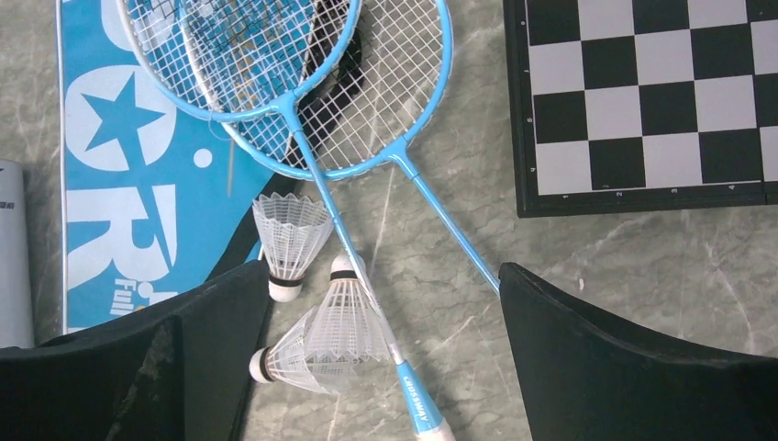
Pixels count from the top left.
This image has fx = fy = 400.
**Question:** In this photo, which edge of the white tube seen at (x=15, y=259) faces toward the white shuttlecock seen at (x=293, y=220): left or right?
**Answer:** right

**Question:** Stitching this image onto the left end of a panorama, would the white tube sit nearer the stitch line than the far edge?
**Answer:** no

